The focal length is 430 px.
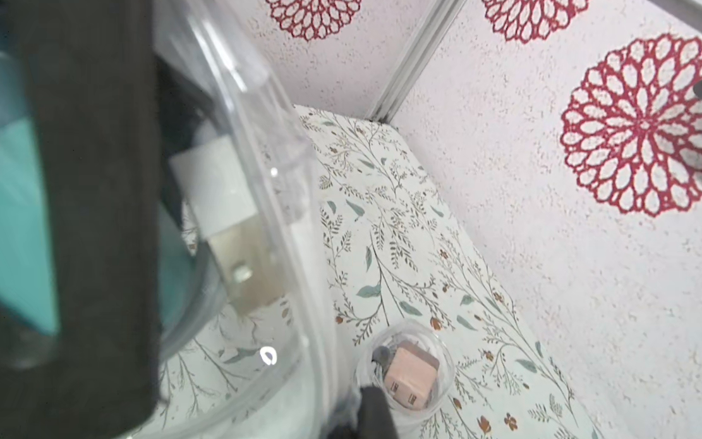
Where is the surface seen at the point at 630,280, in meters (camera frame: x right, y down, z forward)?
(0.350, 0.069, 0.535)

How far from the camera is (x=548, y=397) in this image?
0.526 metres

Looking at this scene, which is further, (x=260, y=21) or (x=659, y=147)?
(x=260, y=21)

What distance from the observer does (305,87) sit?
2.511 feet

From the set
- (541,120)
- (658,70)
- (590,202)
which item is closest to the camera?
(658,70)

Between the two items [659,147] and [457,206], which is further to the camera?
[457,206]

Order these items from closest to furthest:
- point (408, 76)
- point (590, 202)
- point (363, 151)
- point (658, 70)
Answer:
point (658, 70)
point (590, 202)
point (363, 151)
point (408, 76)

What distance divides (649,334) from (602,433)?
5.27 inches

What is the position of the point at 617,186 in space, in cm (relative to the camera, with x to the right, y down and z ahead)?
(34.5, -4.1, 54.2)

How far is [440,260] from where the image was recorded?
1.982ft

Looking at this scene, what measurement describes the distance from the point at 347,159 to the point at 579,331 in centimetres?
39.7

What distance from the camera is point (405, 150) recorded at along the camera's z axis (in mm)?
785

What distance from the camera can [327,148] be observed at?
0.654 meters

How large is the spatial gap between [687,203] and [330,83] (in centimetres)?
56.7

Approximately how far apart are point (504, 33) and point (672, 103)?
0.267 metres

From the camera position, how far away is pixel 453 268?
60.7 cm

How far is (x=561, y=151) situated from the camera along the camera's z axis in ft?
1.964

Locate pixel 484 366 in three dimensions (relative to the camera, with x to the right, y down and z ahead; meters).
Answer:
(0.156, 0.156, 0.510)

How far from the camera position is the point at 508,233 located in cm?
66.5

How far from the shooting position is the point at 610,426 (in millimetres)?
553

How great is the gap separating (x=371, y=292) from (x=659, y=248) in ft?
1.147

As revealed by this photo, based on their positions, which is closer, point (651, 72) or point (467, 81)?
point (651, 72)

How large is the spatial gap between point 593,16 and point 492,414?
496 millimetres
